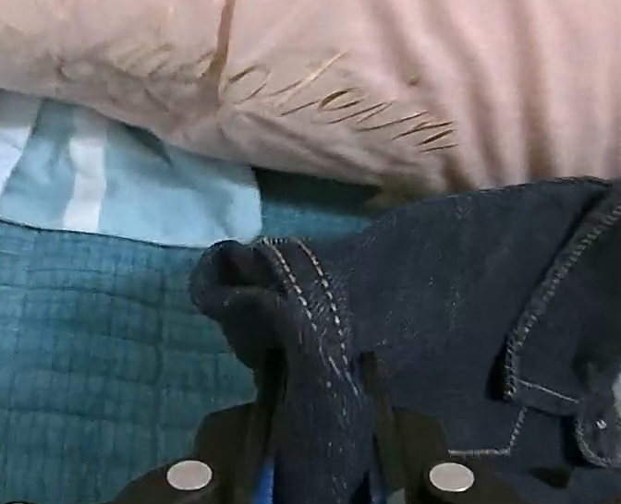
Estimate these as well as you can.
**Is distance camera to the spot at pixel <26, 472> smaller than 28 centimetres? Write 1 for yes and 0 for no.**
1

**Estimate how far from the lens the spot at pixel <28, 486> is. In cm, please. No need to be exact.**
20 centimetres

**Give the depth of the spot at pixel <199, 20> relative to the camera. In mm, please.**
150 millimetres

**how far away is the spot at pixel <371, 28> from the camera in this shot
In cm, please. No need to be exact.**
16 centimetres

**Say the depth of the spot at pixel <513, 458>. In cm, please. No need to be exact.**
17 centimetres

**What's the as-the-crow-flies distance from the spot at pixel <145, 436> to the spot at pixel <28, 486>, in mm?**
55 millimetres

